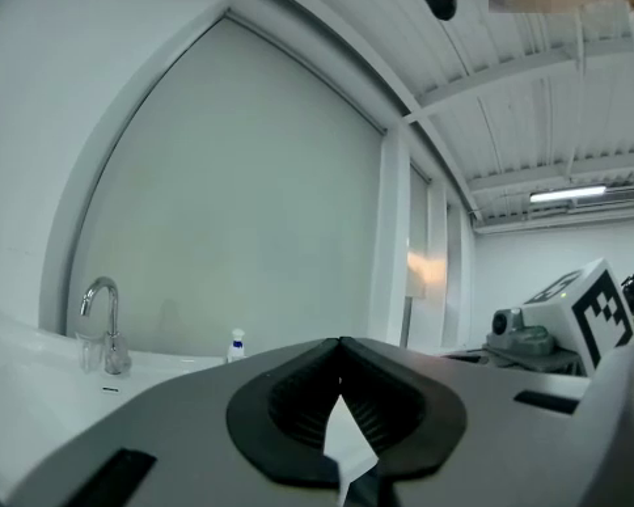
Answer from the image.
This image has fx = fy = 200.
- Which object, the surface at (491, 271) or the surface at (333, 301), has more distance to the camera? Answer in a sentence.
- Of the surface at (491, 271) and the surface at (333, 301), the camera is farther from the surface at (491, 271).
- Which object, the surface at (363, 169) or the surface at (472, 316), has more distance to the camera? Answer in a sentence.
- Of the surface at (363, 169) and the surface at (472, 316), the camera is farther from the surface at (472, 316).
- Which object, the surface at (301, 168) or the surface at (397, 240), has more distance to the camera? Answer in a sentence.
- Of the surface at (301, 168) and the surface at (397, 240), the camera is farther from the surface at (397, 240).
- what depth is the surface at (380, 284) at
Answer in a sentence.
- The distance from the camera to the surface at (380, 284) is 1.23 m.
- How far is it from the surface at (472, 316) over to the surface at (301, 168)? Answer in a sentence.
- The real-world distance between the surface at (472, 316) and the surface at (301, 168) is approximately 3.52 m.
